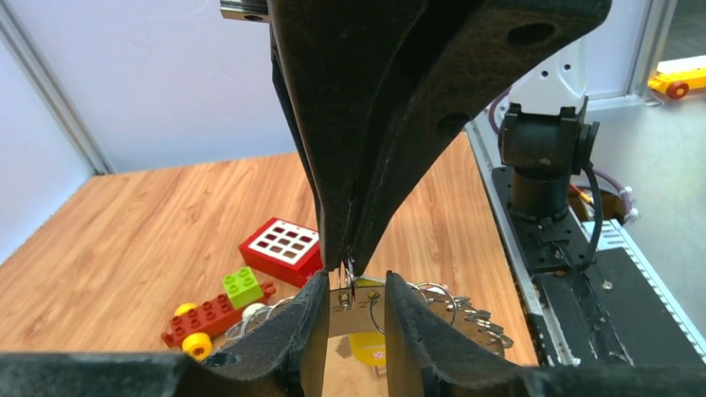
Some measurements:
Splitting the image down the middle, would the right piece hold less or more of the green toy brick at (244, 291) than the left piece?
Less

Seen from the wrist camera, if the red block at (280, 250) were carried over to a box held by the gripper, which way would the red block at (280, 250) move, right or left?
Right

